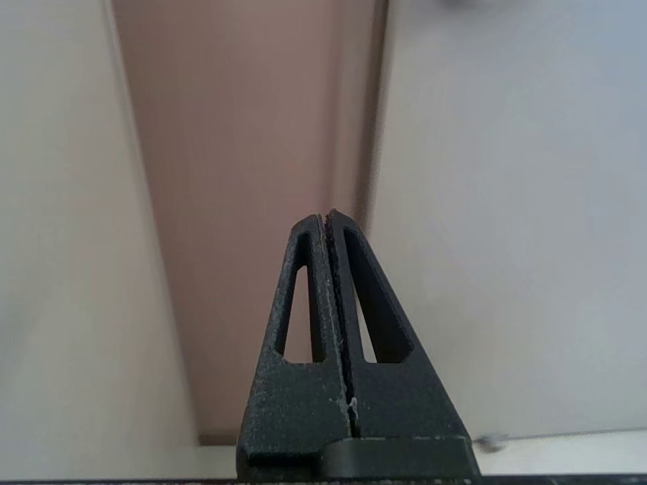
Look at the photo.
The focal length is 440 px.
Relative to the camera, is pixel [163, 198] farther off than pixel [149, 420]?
Yes
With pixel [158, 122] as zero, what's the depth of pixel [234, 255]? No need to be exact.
Roughly 0.12 meters farther from the camera.
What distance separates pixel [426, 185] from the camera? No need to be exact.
The depth is 0.59 meters.
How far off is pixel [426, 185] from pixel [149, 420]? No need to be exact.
My estimate is 0.46 meters.
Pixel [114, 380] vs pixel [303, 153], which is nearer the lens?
Pixel [114, 380] sits closer.
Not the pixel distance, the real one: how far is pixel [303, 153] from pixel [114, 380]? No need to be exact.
It comes to 0.36 meters.
